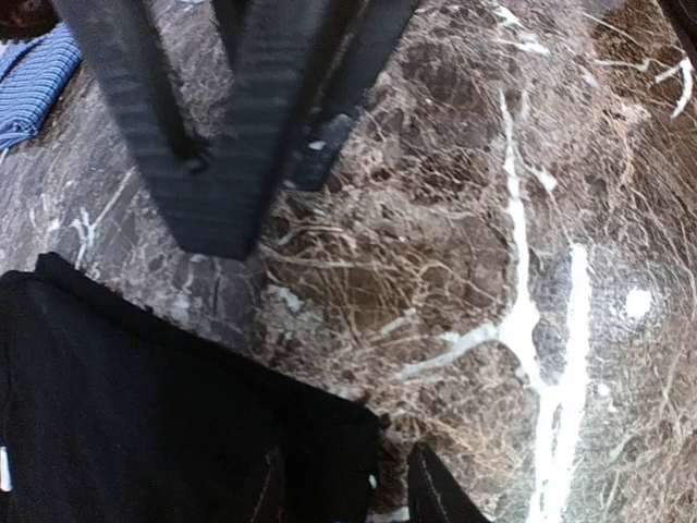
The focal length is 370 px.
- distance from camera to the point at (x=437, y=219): 13.2 cm
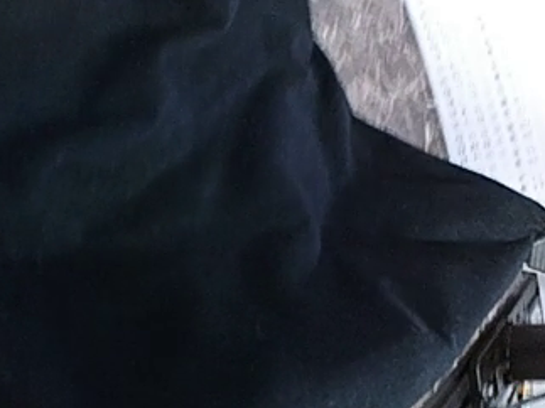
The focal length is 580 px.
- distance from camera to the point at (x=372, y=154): 33.4 cm
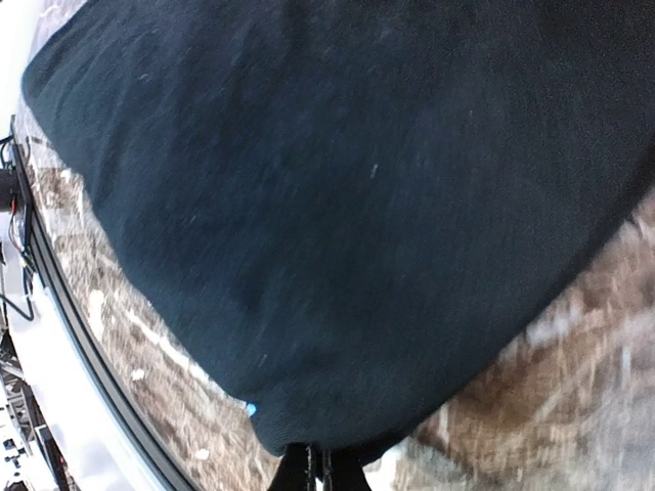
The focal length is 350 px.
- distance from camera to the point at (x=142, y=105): 14.7 cm
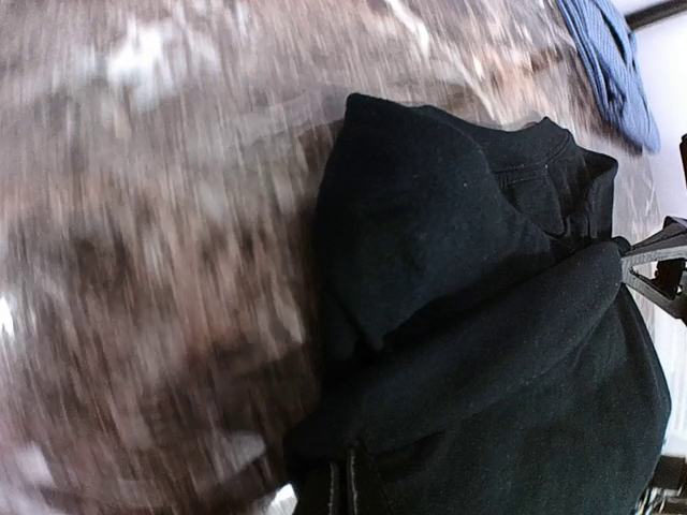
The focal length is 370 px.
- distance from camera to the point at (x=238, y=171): 9.7 cm
